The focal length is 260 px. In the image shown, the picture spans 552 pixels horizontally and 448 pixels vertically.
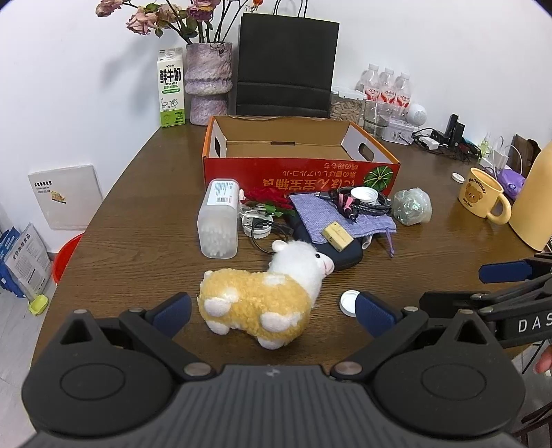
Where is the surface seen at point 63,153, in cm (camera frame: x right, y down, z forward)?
(-84.8, -31.3, 74.2)

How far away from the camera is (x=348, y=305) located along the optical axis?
26.0 centimetres

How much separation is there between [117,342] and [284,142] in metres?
0.572

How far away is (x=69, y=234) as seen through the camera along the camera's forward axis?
1005mm

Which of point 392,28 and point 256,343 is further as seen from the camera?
point 392,28

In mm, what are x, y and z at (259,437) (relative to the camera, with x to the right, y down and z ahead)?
(-3, 39, 37)

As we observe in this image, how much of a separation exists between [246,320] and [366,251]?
0.662ft

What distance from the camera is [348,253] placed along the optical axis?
0.960ft

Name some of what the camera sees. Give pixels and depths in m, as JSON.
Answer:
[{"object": "milk carton", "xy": [171, 88], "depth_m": 0.595}, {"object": "yellow mug", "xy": [480, 194], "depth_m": 0.415}, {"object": "plush alpaca", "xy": [262, 300], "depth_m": 0.205}]

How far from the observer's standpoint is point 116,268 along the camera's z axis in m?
0.277

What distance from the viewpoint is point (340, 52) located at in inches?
25.27

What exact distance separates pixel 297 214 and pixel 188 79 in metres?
0.522

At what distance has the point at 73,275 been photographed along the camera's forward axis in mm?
259

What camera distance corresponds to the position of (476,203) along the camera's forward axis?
430mm

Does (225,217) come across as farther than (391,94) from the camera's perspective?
No

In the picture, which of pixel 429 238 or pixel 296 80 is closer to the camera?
pixel 429 238

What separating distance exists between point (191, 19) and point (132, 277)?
625 mm

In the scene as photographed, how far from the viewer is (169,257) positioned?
0.301m
